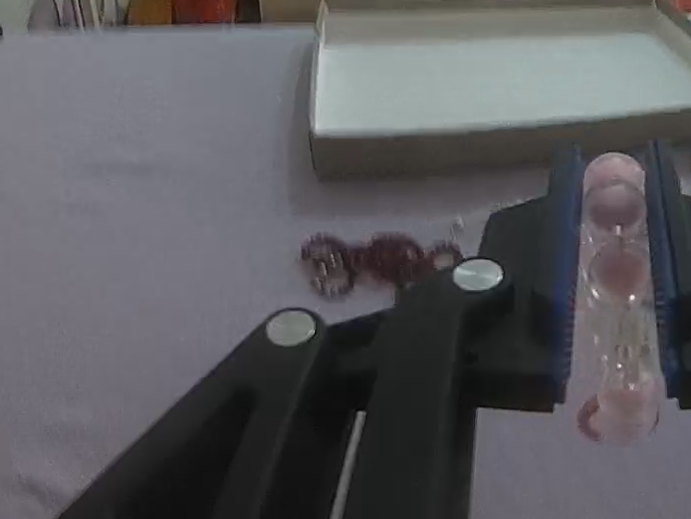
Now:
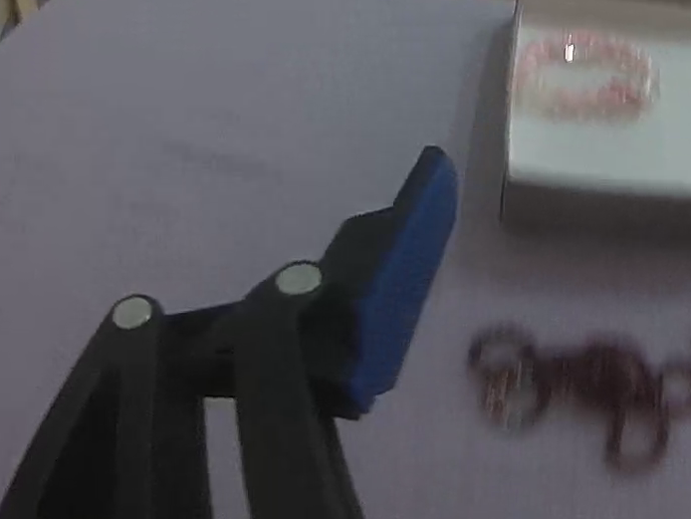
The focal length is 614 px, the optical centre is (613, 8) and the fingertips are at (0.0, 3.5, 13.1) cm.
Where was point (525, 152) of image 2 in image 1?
[327, 119]
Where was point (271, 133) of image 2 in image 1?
[152, 141]
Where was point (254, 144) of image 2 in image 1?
[141, 150]
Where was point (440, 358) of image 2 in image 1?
[282, 261]
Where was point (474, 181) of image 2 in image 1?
[296, 147]
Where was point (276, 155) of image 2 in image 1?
[158, 154]
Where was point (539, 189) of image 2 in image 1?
[339, 141]
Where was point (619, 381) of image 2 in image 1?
[400, 259]
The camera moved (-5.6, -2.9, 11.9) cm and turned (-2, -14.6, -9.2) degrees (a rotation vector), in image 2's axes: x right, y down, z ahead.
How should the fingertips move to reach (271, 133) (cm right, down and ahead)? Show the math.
Same point in image 1: (152, 141)
Lens distortion: large, but it has little effect on this depth
Without the rotation = (152, 141) rotated by (2, 14.6, 9.2) degrees = (351, 49)
Disparity in y = 49 - 133 = -84 px
Pixels from centre = 49 - 8 = 41 px
Depth = (focal length * move down - pixels from centre * move ahead) / disparity = (614 * (-2.9) - 41 * 11.9) / (-84) = (-1780.6 - 487.9) / (-84) = -2268.5 / (-84) = 27.0 cm
Right of the camera ~ -17.2 cm
Down from the camera ~ 6.3 cm
From the fingertips = (right, down, depth) - fingertips = (-17.2, 6.3, 27.0) - (0.0, 3.5, 13.1) = (-17.2, 2.8, 13.9) cm
Between the fingers? no
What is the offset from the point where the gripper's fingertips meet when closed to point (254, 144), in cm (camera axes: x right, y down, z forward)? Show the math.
Same point in image 1: (141, 150)
Lens distortion: too large to triangulate
Estimated depth ~ 26.2 cm
Right of the camera ~ -17.9 cm
Down from the camera ~ 6.8 cm
From the fingertips = (right, down, depth) - fingertips = (-17.9, 6.8, 26.2) - (0.0, 3.5, 13.1) = (-17.9, 3.3, 13.1) cm
Between the fingers? no
